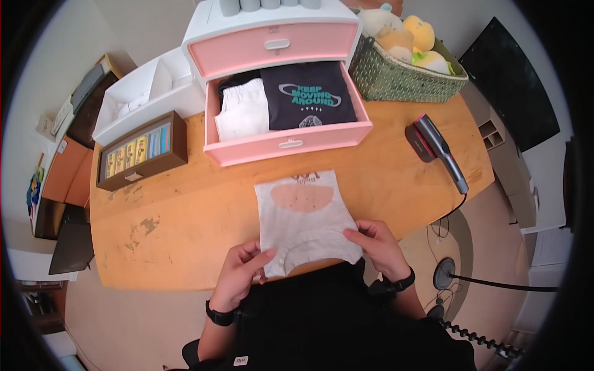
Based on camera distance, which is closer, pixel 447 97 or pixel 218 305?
pixel 218 305

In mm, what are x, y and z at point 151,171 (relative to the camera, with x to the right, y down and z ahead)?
(-323, -29, 357)

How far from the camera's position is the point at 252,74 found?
393mm

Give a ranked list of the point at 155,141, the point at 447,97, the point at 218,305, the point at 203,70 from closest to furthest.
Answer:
the point at 218,305 → the point at 203,70 → the point at 155,141 → the point at 447,97

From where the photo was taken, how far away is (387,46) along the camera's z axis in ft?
1.076

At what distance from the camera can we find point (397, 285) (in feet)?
0.879

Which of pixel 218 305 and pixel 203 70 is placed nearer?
pixel 218 305

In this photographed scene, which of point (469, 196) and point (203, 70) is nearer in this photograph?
point (203, 70)

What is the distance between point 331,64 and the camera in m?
0.379

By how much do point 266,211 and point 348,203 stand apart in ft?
0.578

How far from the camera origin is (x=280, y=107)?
34.1cm

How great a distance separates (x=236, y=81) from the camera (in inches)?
14.97

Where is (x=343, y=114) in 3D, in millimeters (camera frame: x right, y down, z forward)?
(109, -140, 357)

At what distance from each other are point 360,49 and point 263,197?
1.434ft

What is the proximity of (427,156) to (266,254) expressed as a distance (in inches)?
18.25

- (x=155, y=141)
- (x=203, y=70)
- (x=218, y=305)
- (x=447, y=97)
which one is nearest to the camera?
(x=218, y=305)

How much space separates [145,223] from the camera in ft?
1.207

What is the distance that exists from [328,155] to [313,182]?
7.8cm

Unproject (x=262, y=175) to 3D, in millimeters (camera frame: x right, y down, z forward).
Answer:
(-58, -17, 409)

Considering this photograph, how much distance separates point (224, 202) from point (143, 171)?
217mm

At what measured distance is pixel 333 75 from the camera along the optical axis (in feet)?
1.231

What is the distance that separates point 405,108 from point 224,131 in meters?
0.507

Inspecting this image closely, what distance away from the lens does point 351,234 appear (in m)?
0.308
